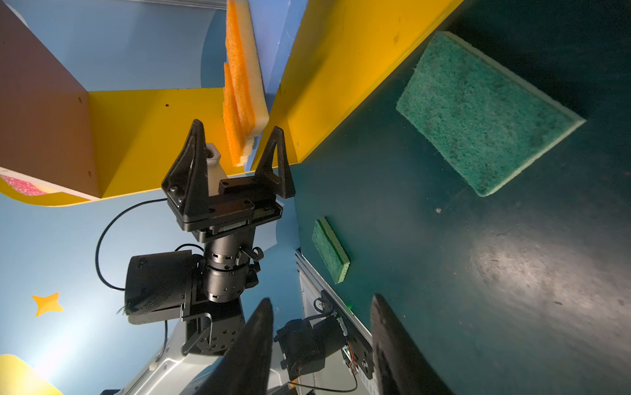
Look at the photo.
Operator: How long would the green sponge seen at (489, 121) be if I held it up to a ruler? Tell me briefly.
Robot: Somewhere around 115 mm.
